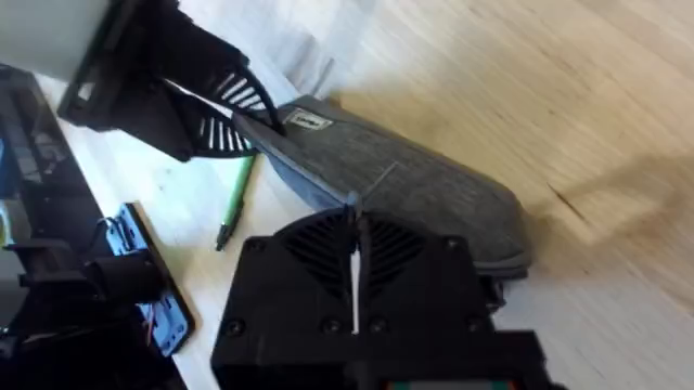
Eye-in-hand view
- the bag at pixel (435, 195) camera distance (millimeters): 236
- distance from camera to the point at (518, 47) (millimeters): 269
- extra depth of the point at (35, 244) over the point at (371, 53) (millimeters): 83
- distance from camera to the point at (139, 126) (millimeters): 266
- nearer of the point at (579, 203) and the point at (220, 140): point at (579, 203)
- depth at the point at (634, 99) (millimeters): 234
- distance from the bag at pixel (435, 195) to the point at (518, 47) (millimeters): 123
